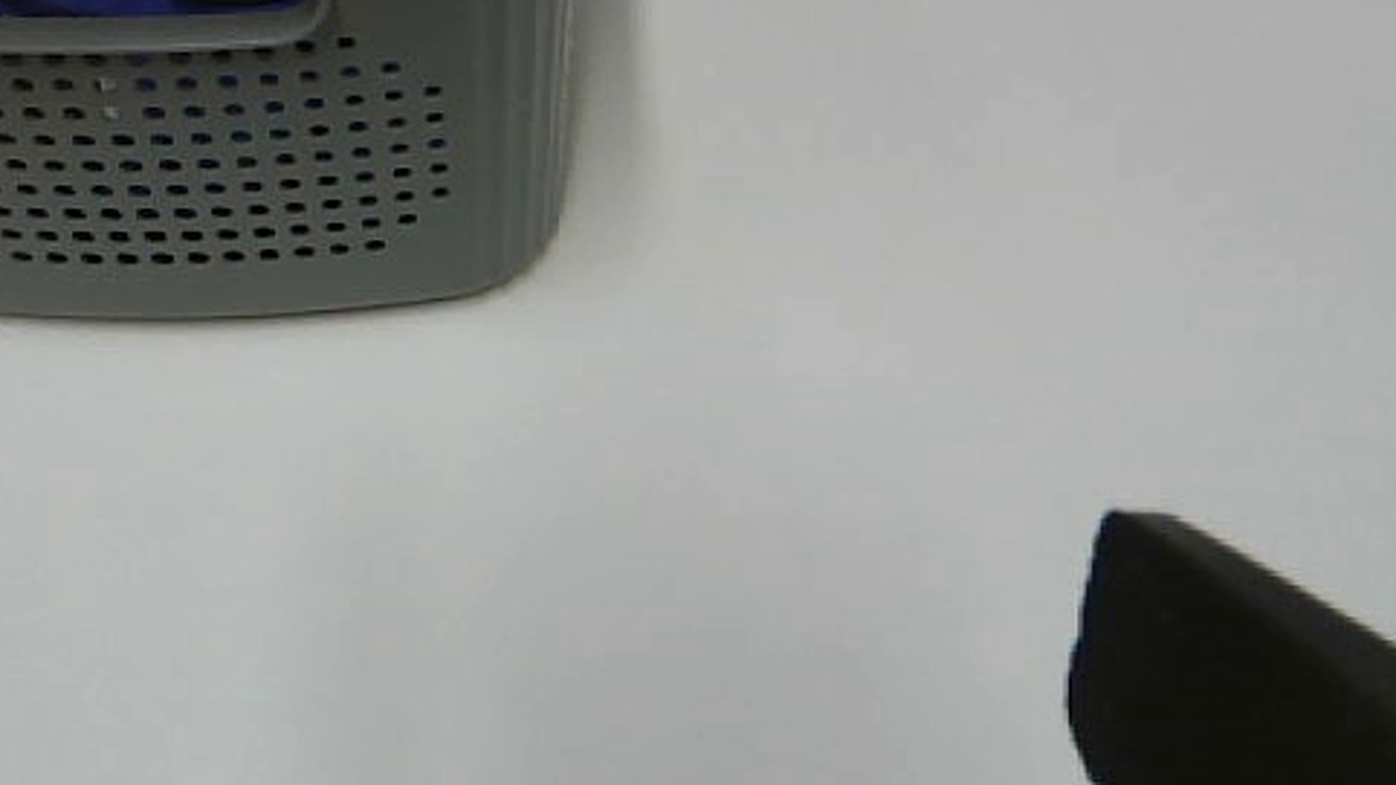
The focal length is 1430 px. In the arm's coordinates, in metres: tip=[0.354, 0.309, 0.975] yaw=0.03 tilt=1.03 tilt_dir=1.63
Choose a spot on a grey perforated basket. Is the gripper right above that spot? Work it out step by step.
Grey perforated basket: at (209, 163)
Spot straight below the gripper: below the picture
Gap right in the picture ≈ -0.085 m
Gap up in the picture ≈ 0.211 m
Picture right, in the arm's axes = (cos(yaw), sin(yaw)) = (cos(0.03), sin(0.03)) = (1.000, 0.030)
Picture up, in the arm's axes = (-sin(yaw), cos(yaw)) = (-0.030, 1.000)
Move = gap right * picture right + gap up * picture up = -0.085 * (1.000, 0.030) + 0.211 * (-0.030, 1.000) = (-0.091, 0.208) m
Goal = tip + move = (0.354, 0.309) + (-0.091, 0.208) = (0.263, 0.517) m
Length of the move = sqrt((-0.091)^2 + 0.208^2) = 0.227 m
Lined up (within 0.02 m)? 0.227 >= 0.02, so no
